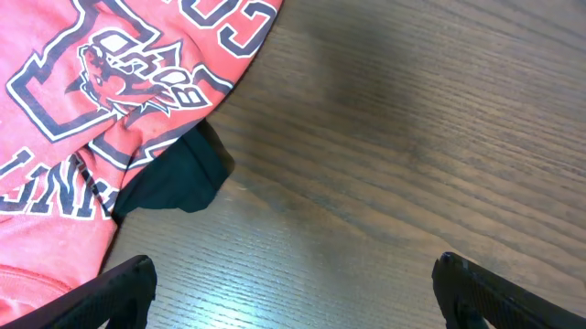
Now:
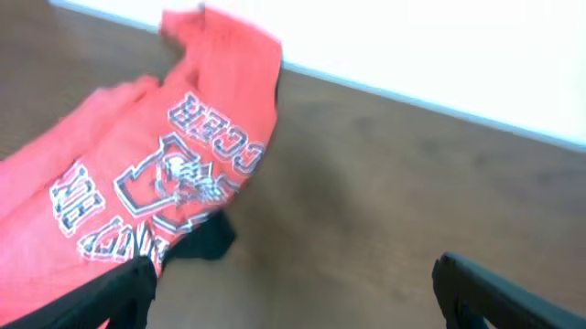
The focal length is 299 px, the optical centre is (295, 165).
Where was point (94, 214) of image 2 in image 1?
out of view
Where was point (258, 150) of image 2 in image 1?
[265, 14]
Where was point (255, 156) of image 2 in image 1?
[258, 26]
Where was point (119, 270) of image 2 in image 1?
on the gripper
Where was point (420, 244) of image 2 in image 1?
[535, 180]
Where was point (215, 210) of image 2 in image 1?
[191, 129]
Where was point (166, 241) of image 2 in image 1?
[113, 184]
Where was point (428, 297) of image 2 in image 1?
[535, 265]
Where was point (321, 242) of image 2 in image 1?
[369, 178]
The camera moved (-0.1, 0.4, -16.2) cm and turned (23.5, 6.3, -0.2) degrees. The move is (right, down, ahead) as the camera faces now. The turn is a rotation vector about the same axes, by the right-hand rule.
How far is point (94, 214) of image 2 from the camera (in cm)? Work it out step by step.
In image 1: out of view, so can't triangulate
Depth by eye ≈ 31.8 cm
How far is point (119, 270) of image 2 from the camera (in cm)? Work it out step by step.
In image 1: it moves with the camera, so can't triangulate
Depth by eye ≈ 7.9 cm
